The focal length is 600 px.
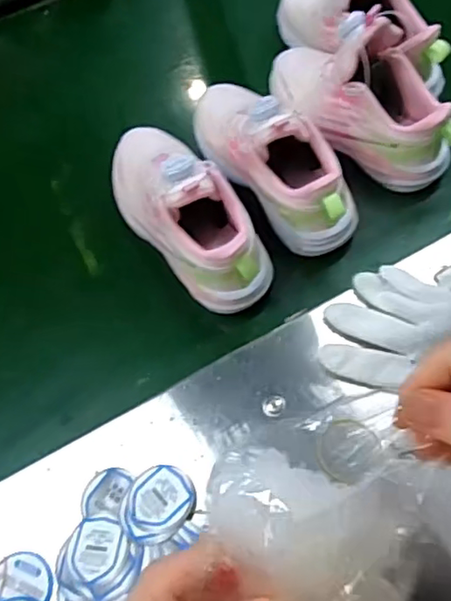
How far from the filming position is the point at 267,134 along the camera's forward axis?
48.4cm

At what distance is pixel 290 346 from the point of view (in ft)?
1.617

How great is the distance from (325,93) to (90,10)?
392 millimetres

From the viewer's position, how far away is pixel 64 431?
1.726 ft

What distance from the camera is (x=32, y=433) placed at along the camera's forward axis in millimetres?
526

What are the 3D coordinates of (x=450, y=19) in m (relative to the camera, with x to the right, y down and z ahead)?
(0.279, -0.348, 0.708)

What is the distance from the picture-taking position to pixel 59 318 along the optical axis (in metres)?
0.572

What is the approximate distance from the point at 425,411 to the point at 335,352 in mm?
216

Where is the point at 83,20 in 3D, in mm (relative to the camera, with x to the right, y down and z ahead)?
(-186, -370, 788)

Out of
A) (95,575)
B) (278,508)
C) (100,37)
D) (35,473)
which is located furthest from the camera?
(100,37)

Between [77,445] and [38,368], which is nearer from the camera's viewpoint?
[77,445]

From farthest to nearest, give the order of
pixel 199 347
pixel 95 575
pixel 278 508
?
1. pixel 199 347
2. pixel 95 575
3. pixel 278 508

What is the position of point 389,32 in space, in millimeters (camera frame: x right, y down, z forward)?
(147, -241, 519)

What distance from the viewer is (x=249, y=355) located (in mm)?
501

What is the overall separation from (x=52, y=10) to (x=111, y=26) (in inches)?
2.98

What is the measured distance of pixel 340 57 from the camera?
0.529m

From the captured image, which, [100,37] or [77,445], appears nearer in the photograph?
[77,445]

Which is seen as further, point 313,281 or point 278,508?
point 313,281

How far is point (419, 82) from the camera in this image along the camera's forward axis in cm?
52.2

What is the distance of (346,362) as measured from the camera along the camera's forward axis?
1.537ft

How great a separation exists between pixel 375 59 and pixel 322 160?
0.415 ft

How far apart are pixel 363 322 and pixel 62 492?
26.6 cm

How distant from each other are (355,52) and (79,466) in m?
0.405
